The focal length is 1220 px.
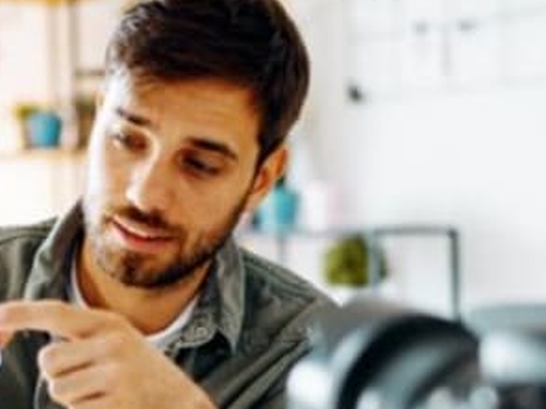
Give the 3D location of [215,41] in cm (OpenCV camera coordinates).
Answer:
(-6, -16, 121)

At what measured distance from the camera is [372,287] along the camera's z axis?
9.05 feet

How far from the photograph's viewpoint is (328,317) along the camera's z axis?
25.2 inches

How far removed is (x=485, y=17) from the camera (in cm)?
273

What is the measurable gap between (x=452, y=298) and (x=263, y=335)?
1492 mm

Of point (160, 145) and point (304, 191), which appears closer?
point (160, 145)

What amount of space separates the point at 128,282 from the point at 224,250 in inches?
5.0

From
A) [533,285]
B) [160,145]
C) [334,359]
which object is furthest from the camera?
[533,285]

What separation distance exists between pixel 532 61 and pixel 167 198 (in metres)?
1.63

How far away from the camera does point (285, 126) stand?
51.6 inches

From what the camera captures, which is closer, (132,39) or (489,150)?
(132,39)

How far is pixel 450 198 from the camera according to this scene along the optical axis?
9.09ft

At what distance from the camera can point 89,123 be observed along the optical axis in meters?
3.25

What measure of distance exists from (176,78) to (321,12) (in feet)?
6.12

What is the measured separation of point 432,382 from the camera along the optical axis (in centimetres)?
58

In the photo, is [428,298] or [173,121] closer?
[173,121]

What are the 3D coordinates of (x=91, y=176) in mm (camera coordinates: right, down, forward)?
(-185, -28, 1235)

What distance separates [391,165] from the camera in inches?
113

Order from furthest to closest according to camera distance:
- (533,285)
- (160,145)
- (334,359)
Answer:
(533,285), (160,145), (334,359)

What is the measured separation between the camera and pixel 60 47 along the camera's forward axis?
3.66 metres

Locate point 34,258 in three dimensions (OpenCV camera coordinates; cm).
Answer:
(-26, 6, 130)

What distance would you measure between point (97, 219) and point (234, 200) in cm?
14

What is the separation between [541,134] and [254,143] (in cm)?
149
